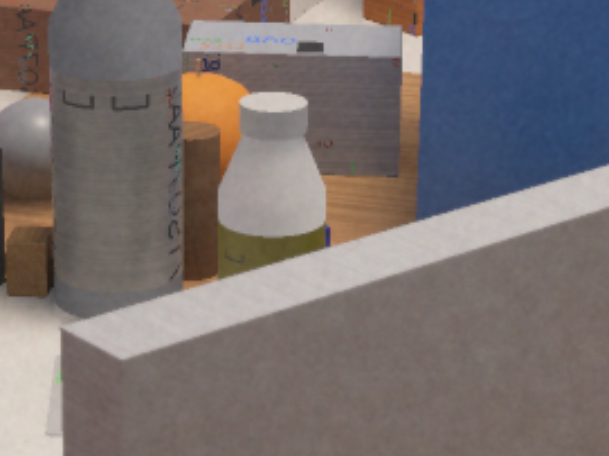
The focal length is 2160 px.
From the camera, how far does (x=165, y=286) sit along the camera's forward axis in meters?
1.06

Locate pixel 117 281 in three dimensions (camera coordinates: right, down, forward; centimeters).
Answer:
(-9.0, 2.6, 104.7)

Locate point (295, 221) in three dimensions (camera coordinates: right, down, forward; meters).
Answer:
(-0.004, -0.003, 0.945)

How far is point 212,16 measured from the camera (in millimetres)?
1375

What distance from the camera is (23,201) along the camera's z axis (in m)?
1.21

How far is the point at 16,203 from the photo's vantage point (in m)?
1.21

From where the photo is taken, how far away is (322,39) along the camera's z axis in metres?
1.27

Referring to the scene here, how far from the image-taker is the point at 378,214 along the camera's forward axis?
120.2cm

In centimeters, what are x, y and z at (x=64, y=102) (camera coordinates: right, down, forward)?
(-11.3, -5.9, 102.5)

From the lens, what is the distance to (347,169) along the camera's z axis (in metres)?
1.26

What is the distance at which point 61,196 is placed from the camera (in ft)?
3.43

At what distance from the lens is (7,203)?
1210 mm
